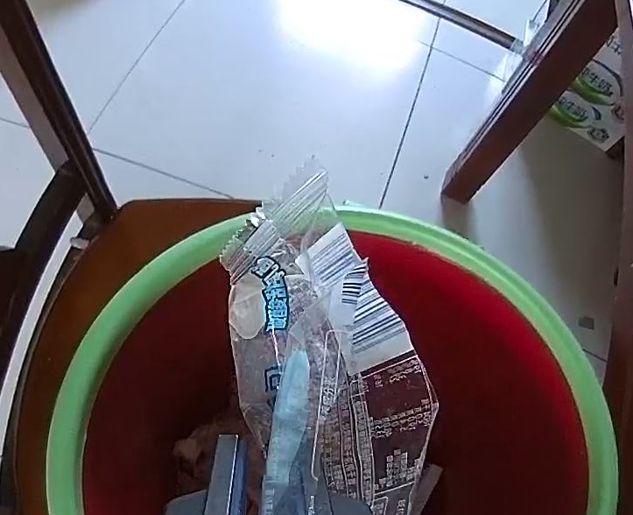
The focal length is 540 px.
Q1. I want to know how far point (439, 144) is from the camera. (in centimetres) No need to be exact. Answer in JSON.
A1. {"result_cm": 109}

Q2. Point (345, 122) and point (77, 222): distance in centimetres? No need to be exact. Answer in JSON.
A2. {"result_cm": 70}

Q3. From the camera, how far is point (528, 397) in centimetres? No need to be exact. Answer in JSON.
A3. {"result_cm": 24}

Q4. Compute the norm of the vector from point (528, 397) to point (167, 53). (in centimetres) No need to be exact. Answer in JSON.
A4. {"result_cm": 106}

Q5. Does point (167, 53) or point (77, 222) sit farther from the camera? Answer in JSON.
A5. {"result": "point (167, 53)"}

